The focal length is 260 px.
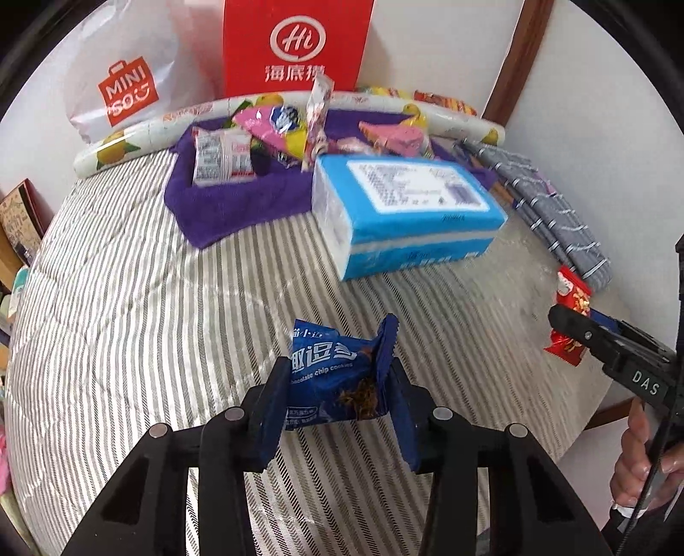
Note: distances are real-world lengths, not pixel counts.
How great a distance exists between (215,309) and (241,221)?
8.4cm

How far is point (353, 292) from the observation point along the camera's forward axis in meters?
0.194

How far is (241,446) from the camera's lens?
0.205 feet

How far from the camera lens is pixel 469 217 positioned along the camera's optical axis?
0.598 ft

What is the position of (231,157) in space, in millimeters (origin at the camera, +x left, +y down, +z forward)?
(102, -134, 210)

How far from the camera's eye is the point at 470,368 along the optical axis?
17.2 centimetres

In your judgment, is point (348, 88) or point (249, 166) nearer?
point (249, 166)

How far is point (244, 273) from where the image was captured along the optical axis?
0.190 meters

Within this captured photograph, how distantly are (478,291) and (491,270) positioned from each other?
0.040 metres

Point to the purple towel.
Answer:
(240, 205)

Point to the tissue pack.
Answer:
(406, 210)

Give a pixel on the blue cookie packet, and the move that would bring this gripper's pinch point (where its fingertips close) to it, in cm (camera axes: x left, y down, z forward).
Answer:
(338,377), offset (0.0, -0.2, -2.5)

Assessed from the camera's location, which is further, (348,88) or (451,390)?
(348,88)

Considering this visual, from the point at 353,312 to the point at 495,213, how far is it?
15.2 centimetres

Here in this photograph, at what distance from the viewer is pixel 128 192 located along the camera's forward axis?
0.759 feet

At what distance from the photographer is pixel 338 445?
13.5 cm

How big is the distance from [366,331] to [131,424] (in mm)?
174

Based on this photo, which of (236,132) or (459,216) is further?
(236,132)

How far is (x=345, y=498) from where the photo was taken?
0.385ft

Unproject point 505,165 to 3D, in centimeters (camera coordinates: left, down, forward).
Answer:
(-28.8, -22.6, 33.9)

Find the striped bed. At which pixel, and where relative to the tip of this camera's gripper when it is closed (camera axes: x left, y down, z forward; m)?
(128, 300), offset (0.166, -0.033, 0.030)
